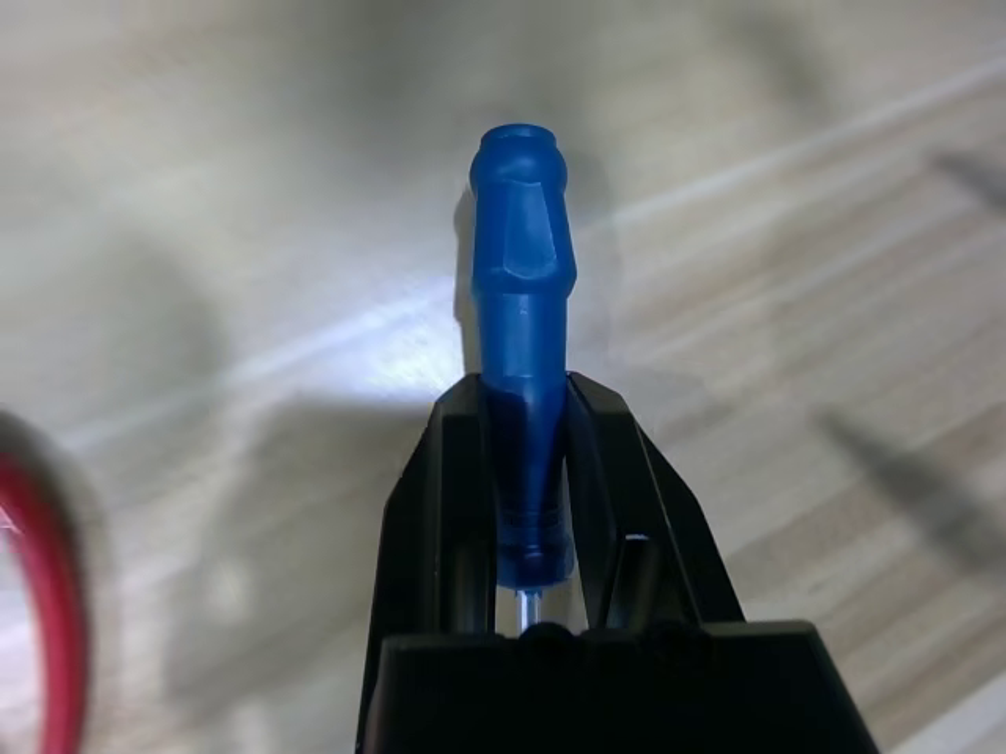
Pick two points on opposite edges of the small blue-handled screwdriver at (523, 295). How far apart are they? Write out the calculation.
Actual span ≈ 9.0 cm
Edges: (521, 124), (528, 589)
Apparent span = √((528 - 521)² + (589 - 124)²) = 465 px
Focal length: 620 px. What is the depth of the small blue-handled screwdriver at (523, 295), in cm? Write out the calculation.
Distance from the camera = focal length · actual span / apparent span = 620 · 9.0 / 465 = 12.0 cm
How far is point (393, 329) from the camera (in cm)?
14.9
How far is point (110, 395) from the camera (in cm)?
13.9
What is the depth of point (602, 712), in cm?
5.5
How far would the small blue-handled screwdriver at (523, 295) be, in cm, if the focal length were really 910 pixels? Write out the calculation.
Distance from the camera = focal length · actual span / apparent span = 910 · 9.0 / 465 = 17.6 cm
